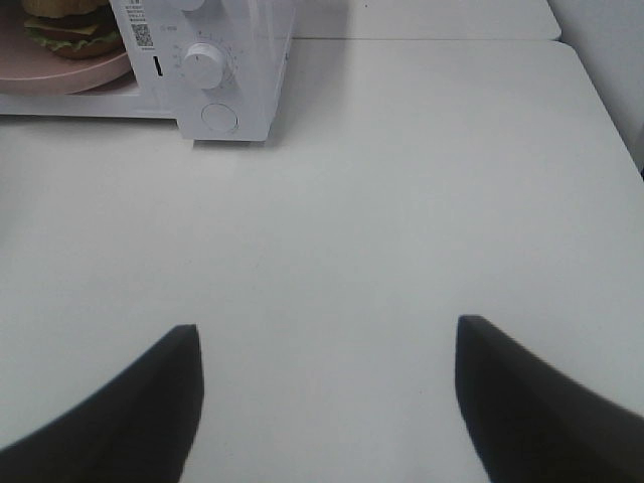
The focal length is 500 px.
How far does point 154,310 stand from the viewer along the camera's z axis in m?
0.409

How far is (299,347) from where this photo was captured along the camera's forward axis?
15.21 inches

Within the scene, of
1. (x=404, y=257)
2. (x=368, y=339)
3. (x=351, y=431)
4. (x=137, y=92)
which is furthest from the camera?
(x=137, y=92)

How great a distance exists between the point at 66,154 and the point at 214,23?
228mm

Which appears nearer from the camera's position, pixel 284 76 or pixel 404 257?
pixel 404 257

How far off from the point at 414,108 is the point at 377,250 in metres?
0.224

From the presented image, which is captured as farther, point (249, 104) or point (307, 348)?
point (249, 104)

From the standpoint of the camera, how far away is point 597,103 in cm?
60.2

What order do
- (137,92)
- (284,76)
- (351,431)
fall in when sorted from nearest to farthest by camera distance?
(351,431), (137,92), (284,76)

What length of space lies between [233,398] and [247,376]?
1.8cm

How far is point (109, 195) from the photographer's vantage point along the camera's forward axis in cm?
49.6

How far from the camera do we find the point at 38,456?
6.8cm

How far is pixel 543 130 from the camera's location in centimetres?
56.6

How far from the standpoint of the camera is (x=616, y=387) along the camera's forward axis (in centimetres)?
36.6

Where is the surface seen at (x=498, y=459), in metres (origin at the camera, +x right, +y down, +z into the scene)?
(0.034, 0.045, 0.098)

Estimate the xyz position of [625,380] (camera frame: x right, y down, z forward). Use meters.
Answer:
(0.220, 0.114, 0.369)

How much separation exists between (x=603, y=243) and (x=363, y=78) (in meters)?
0.336

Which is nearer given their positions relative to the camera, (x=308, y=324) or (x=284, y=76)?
(x=308, y=324)

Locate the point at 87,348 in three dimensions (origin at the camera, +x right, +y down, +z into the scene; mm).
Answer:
(-179, 95, 386)

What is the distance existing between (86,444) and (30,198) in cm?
49.3

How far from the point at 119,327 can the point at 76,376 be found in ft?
0.148

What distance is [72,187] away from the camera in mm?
503

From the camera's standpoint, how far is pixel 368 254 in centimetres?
44.7
